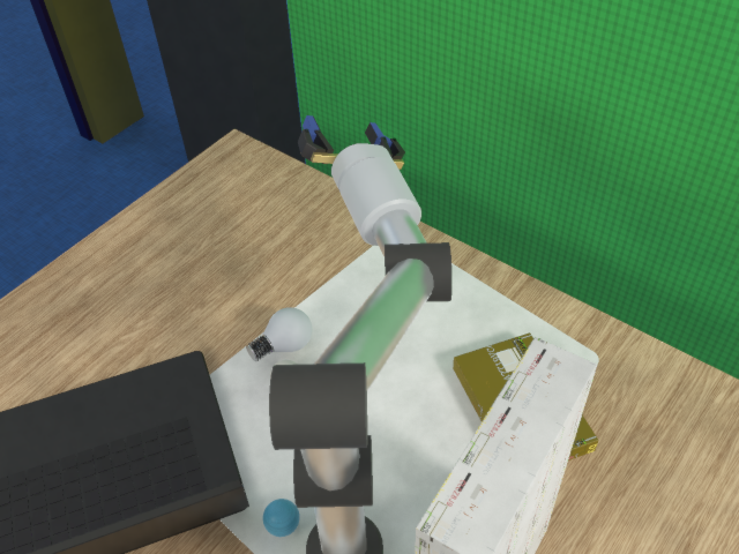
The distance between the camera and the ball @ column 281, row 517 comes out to 0.848 metres.
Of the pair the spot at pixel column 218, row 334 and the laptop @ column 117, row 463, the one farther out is the spot at pixel column 218, row 334.
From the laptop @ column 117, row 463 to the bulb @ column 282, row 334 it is 0.244 metres.
